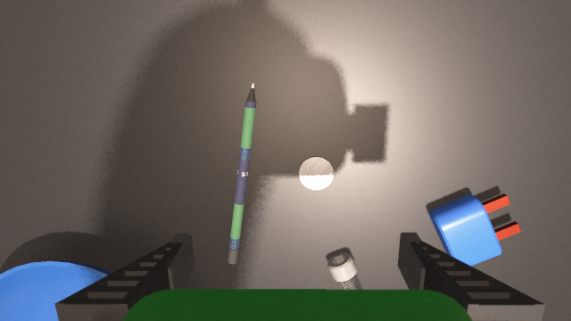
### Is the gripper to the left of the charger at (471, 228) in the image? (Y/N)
Y

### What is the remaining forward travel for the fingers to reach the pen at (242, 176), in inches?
3.7 inches or so.

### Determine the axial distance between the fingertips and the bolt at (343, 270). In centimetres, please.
7.9 centimetres more.

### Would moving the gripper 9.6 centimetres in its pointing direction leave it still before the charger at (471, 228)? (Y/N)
N

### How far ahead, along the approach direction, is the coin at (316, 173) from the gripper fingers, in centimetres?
Approx. 9.7 centimetres.

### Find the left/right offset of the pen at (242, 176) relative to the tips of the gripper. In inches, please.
1.4 inches left or so.

